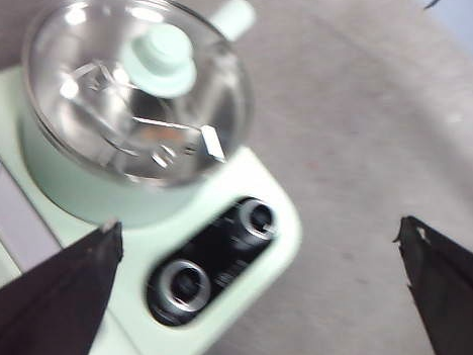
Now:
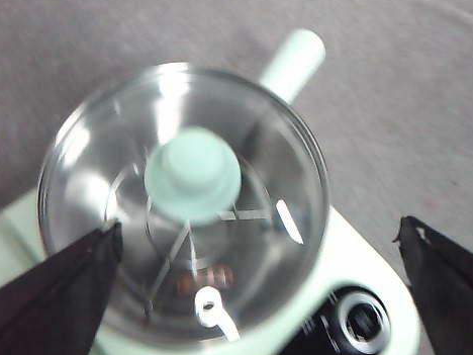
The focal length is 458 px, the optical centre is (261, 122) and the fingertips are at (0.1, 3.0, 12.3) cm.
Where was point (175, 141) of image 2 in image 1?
[157, 28]
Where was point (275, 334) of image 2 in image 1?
[190, 224]
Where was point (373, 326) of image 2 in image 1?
[268, 220]
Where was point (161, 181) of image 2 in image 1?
[135, 60]
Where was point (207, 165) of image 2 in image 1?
[178, 52]
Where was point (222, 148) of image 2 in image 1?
[189, 45]
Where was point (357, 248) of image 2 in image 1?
[259, 174]
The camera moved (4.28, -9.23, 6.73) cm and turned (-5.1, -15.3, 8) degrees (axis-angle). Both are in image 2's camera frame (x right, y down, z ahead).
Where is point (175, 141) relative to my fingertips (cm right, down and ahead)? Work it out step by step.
In image 1: (157, 28)
Lens distortion: small
Without the rotation = (157, 28) rotated by (5.1, 15.3, -8) degrees = (265, -5)
Parallax in y = -5 − 141 = -146 px
Pixels from centre = -5 − 122 = -127 px
Depth = (focal length × move down − pixels from centre × move ahead) ÷ parallax = (458 × (-9.23) − (-127) × 6.73) ÷ (-146) = (-4227.34 − (-854.71)) ÷ (-146) = -3372.63 ÷ (-146) = 23.1 cm
Right of the camera = (x − centre x) × depth ÷ focal length = (175 − 261) × 23.1 ÷ 458 = -4.3 cm
Down from the camera = (y − centre y) × depth ÷ focal length = (141 − 122) × 23.1 ÷ 458 = 1.0 cm
Offset = (right, down, depth) − fingertips = (-4.3, 1.0, 23.1) − (0.1, 3.0, 12.3) = (-4.4, -2.0, 10.8) cm
Would the fingertips close on that exact spot? no
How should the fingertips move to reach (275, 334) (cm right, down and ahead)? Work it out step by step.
In image 1: (190, 224)
Lens distortion: small
Without the rotation = (190, 224) rotated by (5.1, 15.3, -8) degrees = (325, 182)
Parallax in y = 182 − 334 = -152 px
Pixels from centre = 182 − 122 = 60 px
Depth = (focal length × move down − pixels from centre × move ahead) ÷ parallax = (458 × (-9.23) − 60 × 6.73) ÷ (-152) = (-4227.34 − 403.8) ÷ (-152) = -4631.14 ÷ (-152) = 30.5 cm
Right of the camera = (x − centre x) × depth ÷ focal length = (275 − 261) × 30.5 ÷ 458 = 0.9 cm
Down from the camera = (y − centre y) × depth ÷ focal length = (334 − 122) × 30.5 ÷ 458 = 14.1 cm
Offset = (right, down, depth) − fingertips = (0.9, 14.1, 30.5) − (0.1, 3.0, 12.3) = (0.8, 11.1, 18.2) cm
Would the fingertips close on that exact spot? no
